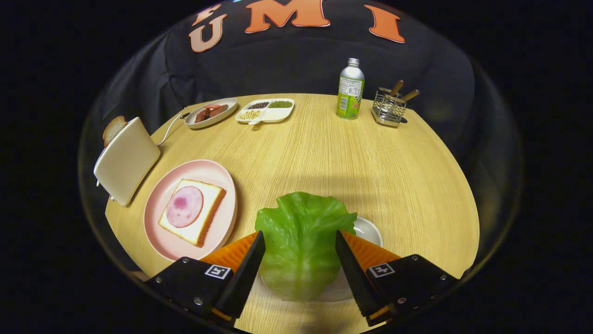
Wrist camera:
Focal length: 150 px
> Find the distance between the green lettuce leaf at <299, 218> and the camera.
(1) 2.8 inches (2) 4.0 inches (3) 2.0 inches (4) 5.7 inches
4
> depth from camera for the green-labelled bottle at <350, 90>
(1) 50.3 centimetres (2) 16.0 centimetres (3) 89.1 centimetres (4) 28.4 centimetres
4
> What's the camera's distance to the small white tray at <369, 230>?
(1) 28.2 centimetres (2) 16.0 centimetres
2
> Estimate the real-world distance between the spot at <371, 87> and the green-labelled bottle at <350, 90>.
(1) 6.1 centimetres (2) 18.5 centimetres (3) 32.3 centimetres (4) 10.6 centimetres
3
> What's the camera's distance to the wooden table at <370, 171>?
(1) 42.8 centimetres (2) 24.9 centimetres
2
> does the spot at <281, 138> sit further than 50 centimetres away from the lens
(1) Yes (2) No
2
